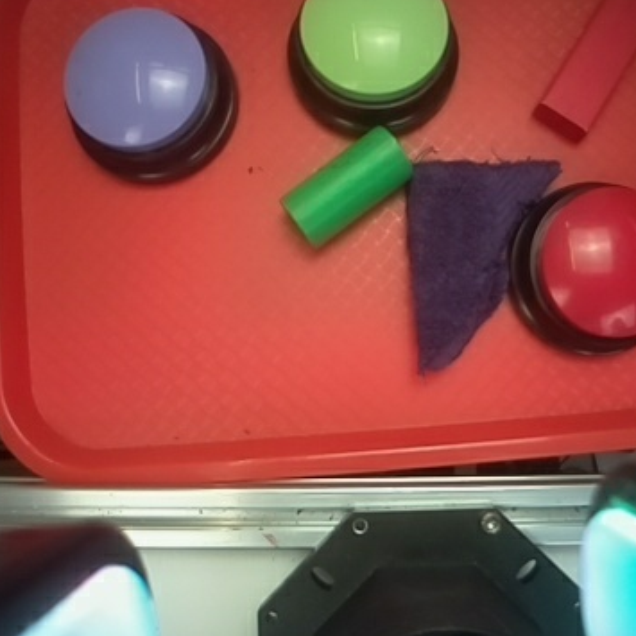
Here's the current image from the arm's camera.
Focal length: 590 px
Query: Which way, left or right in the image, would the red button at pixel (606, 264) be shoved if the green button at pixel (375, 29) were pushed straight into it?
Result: Right
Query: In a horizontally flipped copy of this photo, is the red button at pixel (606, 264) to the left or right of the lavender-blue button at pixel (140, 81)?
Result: Left
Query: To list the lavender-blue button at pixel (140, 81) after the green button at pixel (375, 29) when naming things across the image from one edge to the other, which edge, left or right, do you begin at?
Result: Right
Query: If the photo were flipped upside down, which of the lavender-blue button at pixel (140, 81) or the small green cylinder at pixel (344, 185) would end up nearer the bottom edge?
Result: The lavender-blue button
